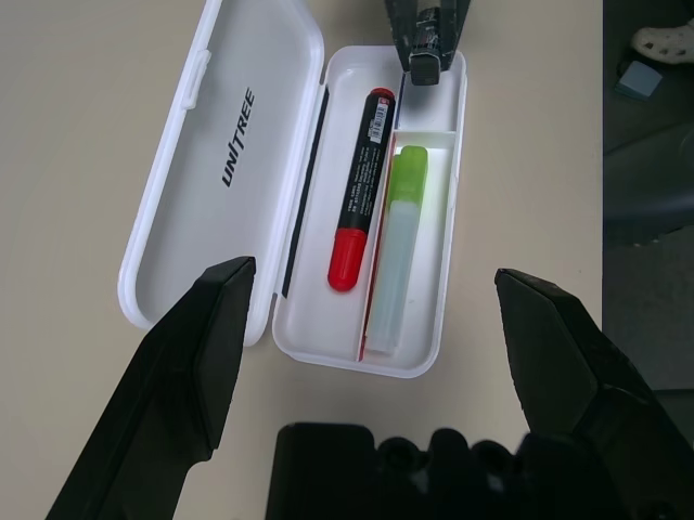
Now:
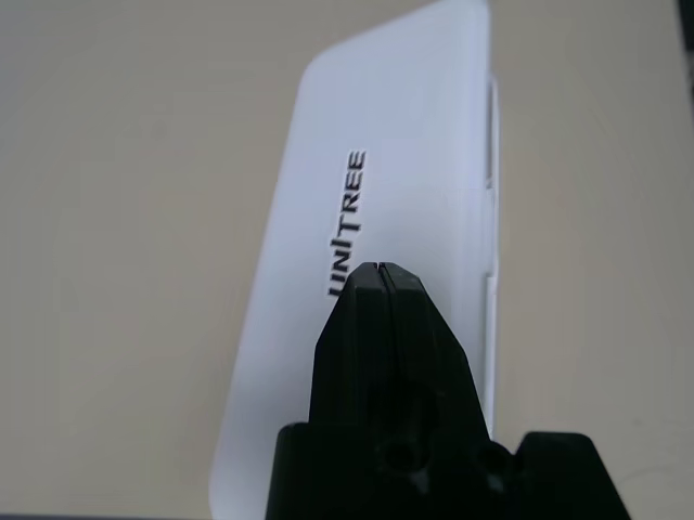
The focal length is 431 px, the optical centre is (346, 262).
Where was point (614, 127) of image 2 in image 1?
[541, 100]
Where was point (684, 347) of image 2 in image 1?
[567, 247]
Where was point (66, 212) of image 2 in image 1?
[129, 152]
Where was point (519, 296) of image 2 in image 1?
[466, 215]
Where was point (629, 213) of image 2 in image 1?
[544, 161]
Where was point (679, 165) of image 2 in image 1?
[579, 129]
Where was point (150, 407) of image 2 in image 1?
hidden
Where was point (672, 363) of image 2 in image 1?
[558, 257]
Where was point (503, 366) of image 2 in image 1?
[452, 260]
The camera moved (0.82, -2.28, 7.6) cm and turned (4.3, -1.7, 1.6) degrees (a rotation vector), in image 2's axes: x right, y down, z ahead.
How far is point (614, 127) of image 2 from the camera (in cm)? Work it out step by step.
In image 1: (541, 100)
Lens distortion: small
Corrected for the turn = (541, 100) rotated by (-4.3, 1.7, -1.6) degrees = (547, 129)
Shift in x = 547 - 614 = -67 px
Pixels from centre = 547 - 346 = 201 px
Depth = (focal length * move right - pixels from centre * move ahead) / shift = (431 * 0.82 - 201 * 7.6) / (-67) = (353.42 - 1527.6) / (-67) = -1174.18 / (-67) = 17.5 cm
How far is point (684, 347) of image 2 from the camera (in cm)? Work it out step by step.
In image 1: (567, 247)
Lens distortion: small
Corrected for the turn = (567, 247) rotated by (-4.3, 1.7, -1.6) degrees = (583, 273)
Shift in x = 583 - 684 = -101 px
Pixels from centre = 583 - 346 = 237 px
Depth = (focal length * move right - pixels from centre * move ahead) / shift = (431 * 0.82 - 237 * 7.6) / (-101) = (353.42 - 1801.2) / (-101) = -1447.78 / (-101) = 14.3 cm
